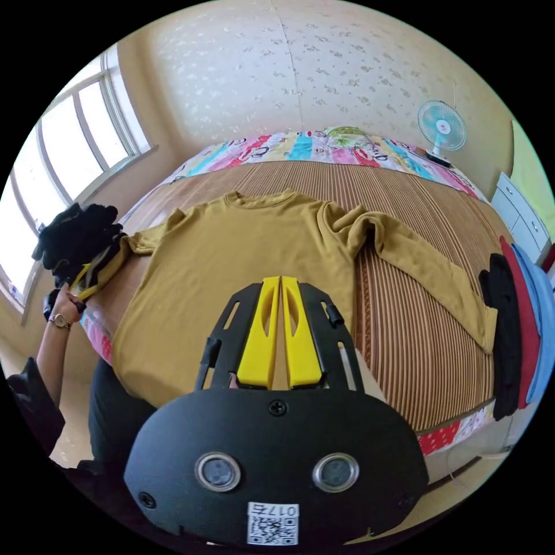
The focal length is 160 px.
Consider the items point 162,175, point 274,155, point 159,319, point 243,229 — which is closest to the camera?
point 159,319

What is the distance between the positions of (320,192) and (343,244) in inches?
9.78

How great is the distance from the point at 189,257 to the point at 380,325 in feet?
1.28

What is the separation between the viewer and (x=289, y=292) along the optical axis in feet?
0.35

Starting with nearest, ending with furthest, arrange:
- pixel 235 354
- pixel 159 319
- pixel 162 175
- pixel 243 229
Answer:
pixel 235 354 → pixel 159 319 → pixel 243 229 → pixel 162 175

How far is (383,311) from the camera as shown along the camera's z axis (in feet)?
0.72

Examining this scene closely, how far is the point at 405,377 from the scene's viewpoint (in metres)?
0.16

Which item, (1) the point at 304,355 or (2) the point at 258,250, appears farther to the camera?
(2) the point at 258,250

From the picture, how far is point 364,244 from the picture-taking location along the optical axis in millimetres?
291

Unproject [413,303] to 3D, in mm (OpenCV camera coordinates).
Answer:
(230, 35, 217)

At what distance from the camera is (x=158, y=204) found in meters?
0.61

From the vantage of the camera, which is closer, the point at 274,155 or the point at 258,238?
the point at 258,238

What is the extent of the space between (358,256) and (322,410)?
28.8 centimetres

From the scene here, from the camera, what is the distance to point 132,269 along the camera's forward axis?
38.3cm

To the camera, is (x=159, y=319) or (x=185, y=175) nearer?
(x=159, y=319)

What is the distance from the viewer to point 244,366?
0.06 metres

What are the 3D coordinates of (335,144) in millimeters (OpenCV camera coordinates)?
(344, -834, 728)

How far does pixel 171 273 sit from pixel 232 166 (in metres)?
0.67

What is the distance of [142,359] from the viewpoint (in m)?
0.21

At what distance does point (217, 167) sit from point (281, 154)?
1.175ft

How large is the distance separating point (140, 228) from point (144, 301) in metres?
0.48

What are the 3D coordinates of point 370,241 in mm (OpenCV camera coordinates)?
(189, -84, 291)

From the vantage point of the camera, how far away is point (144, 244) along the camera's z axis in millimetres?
415
